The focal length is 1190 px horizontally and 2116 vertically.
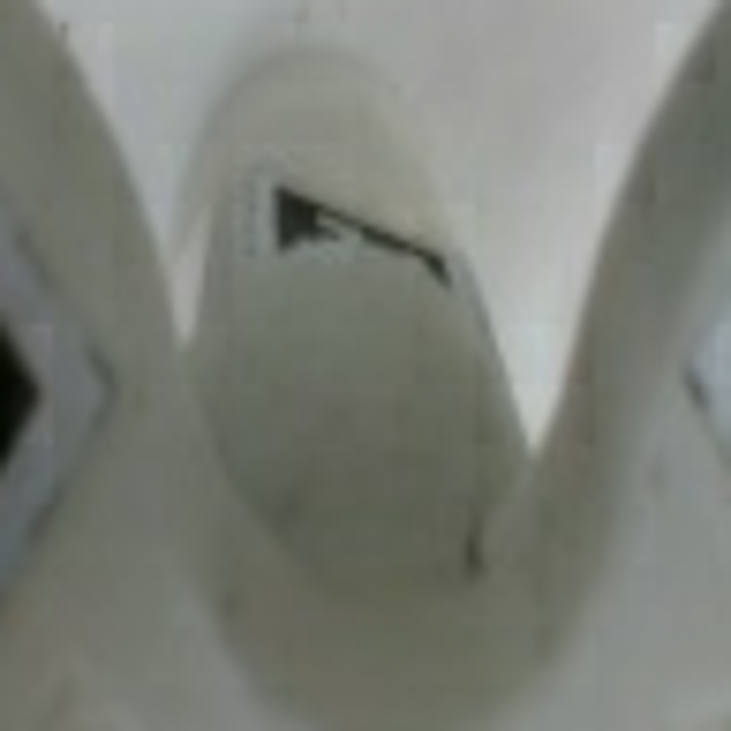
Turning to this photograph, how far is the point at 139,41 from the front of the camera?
0.161 metres

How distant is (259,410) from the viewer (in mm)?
98

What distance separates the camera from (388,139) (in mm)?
151

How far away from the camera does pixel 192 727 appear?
6.3 cm

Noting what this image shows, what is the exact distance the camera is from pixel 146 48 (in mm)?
161

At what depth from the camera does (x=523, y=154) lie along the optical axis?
0.168m

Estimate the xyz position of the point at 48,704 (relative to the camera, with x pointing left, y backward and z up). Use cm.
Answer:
(1.7, -6.2, -1.0)

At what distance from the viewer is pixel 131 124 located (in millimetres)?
163

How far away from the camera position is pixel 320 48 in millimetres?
163

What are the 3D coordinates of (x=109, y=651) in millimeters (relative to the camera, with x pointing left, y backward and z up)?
(13, -62, -8)

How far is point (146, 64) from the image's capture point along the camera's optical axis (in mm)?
162
